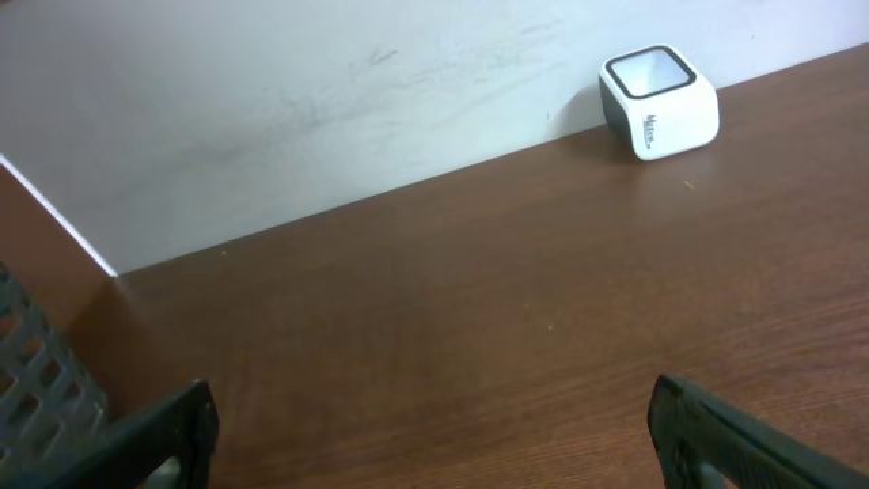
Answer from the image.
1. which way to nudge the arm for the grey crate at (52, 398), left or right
left
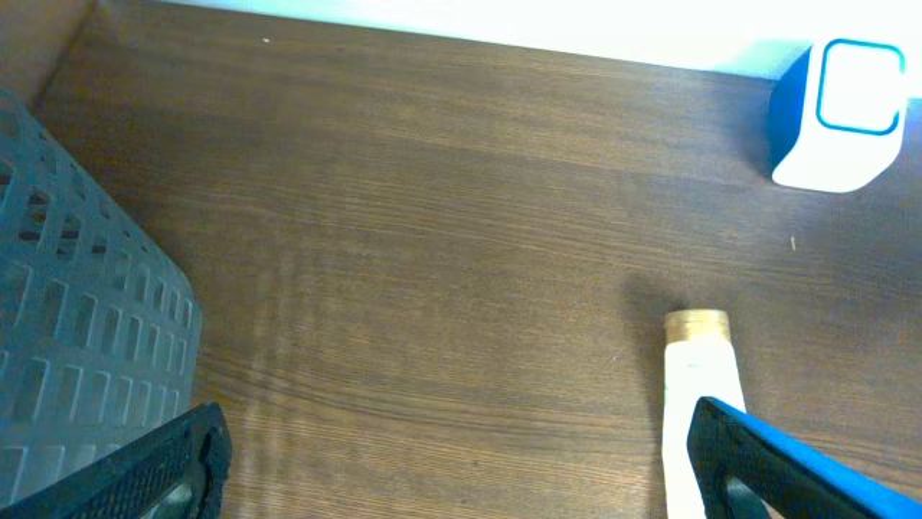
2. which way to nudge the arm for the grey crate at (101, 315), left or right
left
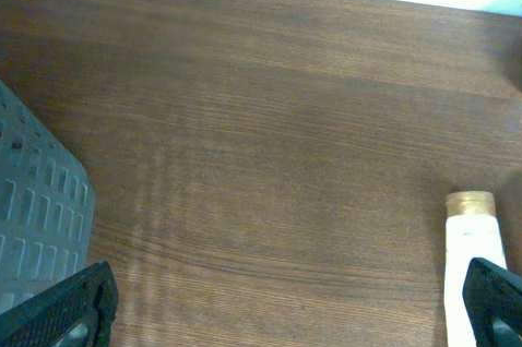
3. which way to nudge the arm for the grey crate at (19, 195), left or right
left
